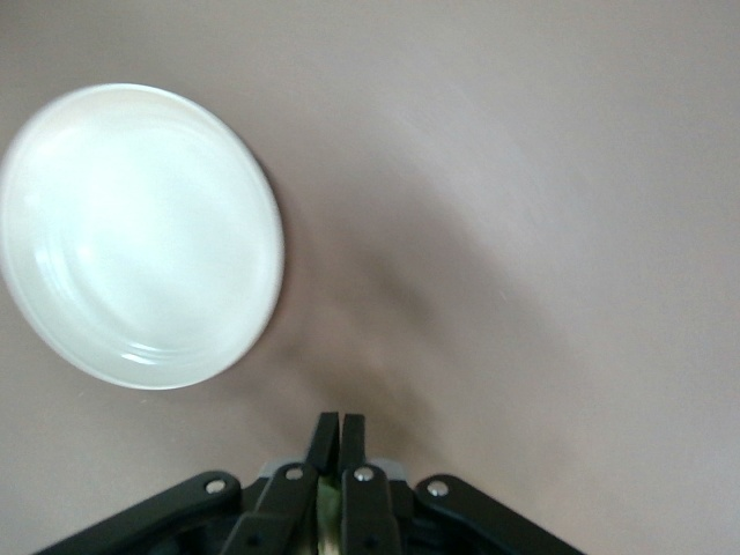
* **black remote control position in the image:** Can't see any black remote control
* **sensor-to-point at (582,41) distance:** 25.8 cm
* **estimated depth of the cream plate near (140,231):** 30.9 cm
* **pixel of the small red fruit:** Not in frame
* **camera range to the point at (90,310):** 32.2 cm
